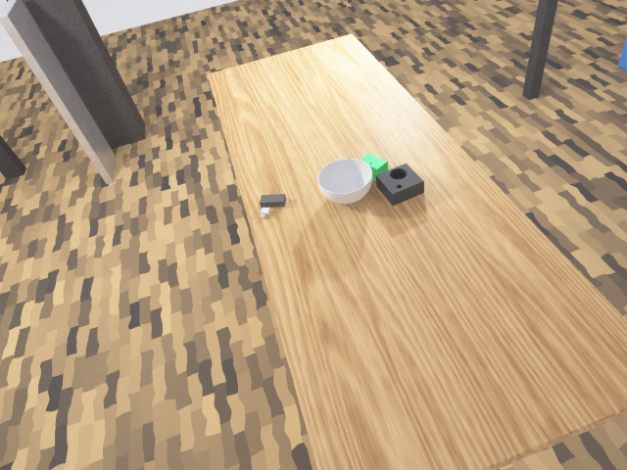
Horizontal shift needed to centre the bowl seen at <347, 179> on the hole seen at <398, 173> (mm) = 128
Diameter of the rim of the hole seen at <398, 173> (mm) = 41
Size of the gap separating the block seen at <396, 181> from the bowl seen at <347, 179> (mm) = 14
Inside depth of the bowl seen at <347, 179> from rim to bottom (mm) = 59
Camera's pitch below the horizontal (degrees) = 45
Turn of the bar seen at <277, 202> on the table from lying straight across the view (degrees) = 7
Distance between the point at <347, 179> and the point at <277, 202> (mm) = 182
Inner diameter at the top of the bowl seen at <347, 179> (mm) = 127
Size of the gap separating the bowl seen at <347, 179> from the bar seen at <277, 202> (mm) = 95
